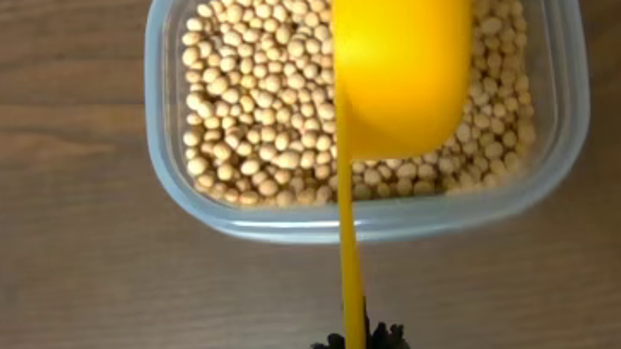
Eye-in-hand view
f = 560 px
distance between point (577, 218) and point (284, 94) (centimeters):
14.5
point (476, 243) to point (231, 322) straight line (centimeters):
12.2
point (231, 322) observed depth (centimeters):
26.8
closer to viewer point (50, 305) vs point (532, 307):
point (532, 307)
depth of point (476, 243) (centimeters):
25.4
lens-to-point (284, 94) distance (centimeters):
23.1
